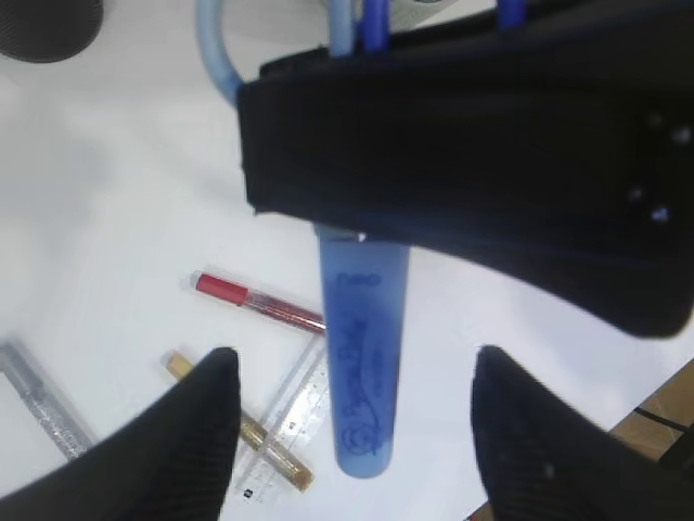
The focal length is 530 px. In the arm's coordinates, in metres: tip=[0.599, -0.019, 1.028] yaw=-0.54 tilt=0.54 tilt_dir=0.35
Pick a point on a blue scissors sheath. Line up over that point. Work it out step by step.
Blue scissors sheath: at (363, 370)
Where the gripper would land: (358, 383)
Gap right in the picture ≈ -0.003 m
Gap up in the picture ≈ 0.005 m
Picture right, in the arm's axes = (cos(yaw), sin(yaw)) = (cos(-0.54), sin(-0.54)) = (0.858, -0.514)
Picture up, in the arm's axes = (-sin(yaw), cos(yaw)) = (0.514, 0.858)
Move = gap right · picture right + gap up · picture up = -0.003 · (0.858, -0.514) + 0.005 · (0.514, 0.858) = (0.000, 0.006) m
Goal = tip + move = (0.599, -0.019) + (0.000, 0.006) = (0.599, -0.013) m
Length of the move = √(0.000² + 0.006²) = 0.006 m
Lined up already (within 0.02 m)? 0.006 < 0.02, so yes
